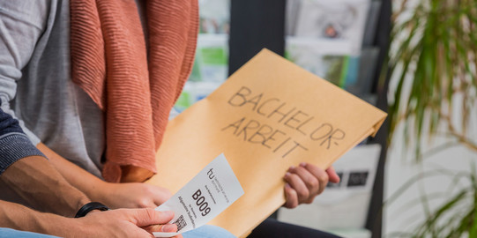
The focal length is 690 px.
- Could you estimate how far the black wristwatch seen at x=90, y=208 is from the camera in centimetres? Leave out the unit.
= 118.3
